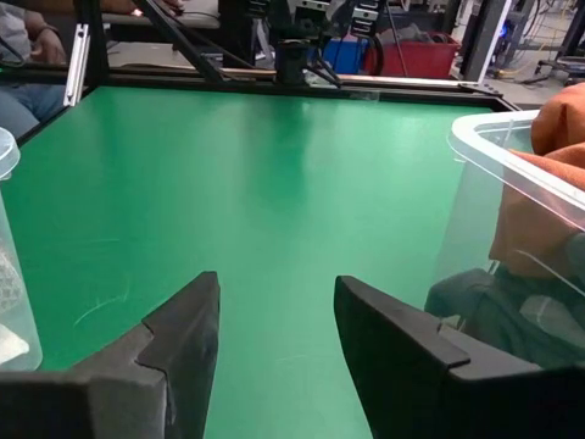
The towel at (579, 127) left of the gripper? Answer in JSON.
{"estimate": false}
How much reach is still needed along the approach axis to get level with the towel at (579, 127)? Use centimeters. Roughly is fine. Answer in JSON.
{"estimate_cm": 12}
